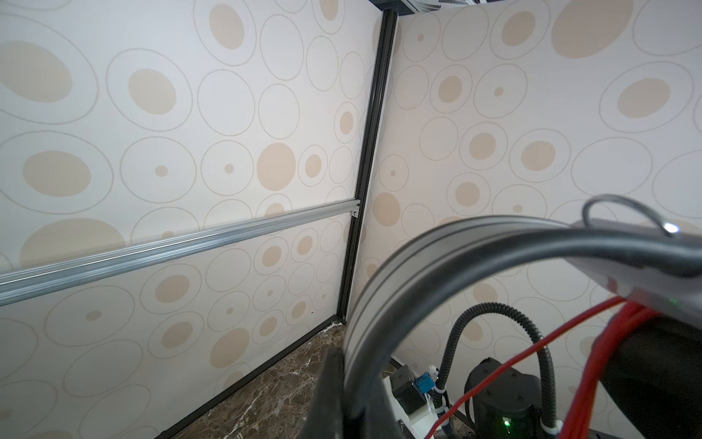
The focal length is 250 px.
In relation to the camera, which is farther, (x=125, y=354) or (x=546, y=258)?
(x=125, y=354)

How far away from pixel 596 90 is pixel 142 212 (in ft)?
2.72

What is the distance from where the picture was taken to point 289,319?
0.79 metres

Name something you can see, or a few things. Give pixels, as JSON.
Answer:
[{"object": "red cable", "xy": [592, 372]}]

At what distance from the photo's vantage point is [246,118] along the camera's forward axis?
484 mm

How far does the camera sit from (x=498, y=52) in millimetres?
537

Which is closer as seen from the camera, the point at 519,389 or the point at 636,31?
the point at 519,389

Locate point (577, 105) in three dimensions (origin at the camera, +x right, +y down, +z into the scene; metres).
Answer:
(0.442, -0.204, 0.471)

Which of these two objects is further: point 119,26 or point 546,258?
point 119,26

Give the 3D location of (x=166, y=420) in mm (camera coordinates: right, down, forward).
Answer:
(-419, 434, 568)

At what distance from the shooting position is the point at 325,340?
32.72 inches

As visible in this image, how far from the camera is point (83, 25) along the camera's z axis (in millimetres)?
301

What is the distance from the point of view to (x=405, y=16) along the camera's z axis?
659 mm

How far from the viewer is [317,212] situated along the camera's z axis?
2.280 ft

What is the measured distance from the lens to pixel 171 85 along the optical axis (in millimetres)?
382

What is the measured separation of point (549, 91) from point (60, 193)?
838 mm

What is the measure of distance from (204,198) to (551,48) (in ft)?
2.40

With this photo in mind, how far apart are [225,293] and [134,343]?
0.17 m
